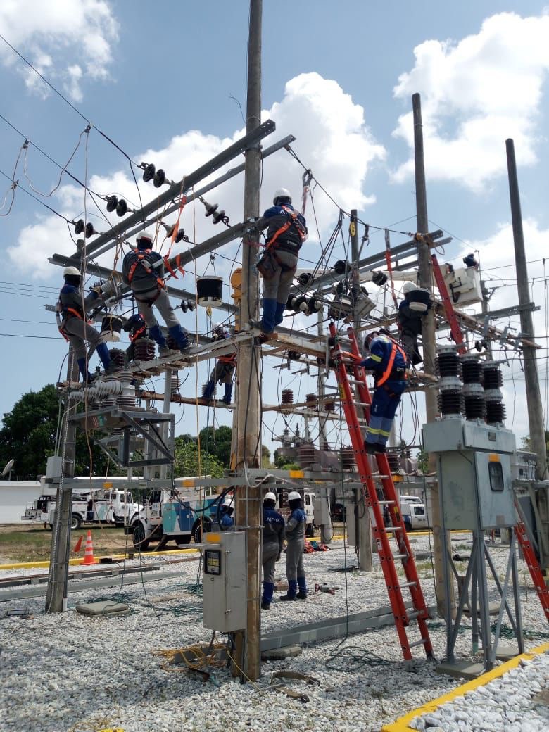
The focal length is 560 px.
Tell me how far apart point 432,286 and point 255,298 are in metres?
5.14

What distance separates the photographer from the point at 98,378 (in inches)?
387

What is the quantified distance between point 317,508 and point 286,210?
45.0 feet

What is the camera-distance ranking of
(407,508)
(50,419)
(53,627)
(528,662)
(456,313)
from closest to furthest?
(528,662)
(53,627)
(456,313)
(407,508)
(50,419)

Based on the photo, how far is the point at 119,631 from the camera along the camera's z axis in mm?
8656

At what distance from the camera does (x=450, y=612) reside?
6.62m

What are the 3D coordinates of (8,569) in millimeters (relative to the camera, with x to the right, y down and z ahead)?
(-7235, 5549, 15375)

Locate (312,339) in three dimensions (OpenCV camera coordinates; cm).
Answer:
(61, -42, 899)

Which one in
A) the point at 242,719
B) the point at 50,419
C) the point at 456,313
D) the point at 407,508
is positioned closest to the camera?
the point at 242,719

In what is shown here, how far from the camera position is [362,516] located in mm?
14352

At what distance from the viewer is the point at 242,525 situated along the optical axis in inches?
257

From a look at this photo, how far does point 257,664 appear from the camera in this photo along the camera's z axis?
20.4 feet

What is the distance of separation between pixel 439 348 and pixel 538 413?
7.12 meters

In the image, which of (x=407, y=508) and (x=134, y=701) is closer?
(x=134, y=701)

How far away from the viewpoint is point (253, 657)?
6.19 metres

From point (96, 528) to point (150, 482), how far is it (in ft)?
89.8

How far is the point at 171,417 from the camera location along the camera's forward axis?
8773 millimetres

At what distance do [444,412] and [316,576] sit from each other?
28.6 feet

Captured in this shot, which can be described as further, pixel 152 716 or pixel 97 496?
pixel 97 496

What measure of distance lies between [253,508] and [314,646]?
260 centimetres

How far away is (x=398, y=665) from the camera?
684 cm

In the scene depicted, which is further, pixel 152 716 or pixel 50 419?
pixel 50 419

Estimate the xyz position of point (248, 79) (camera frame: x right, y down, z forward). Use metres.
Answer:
(-0.36, -3.89, 7.68)
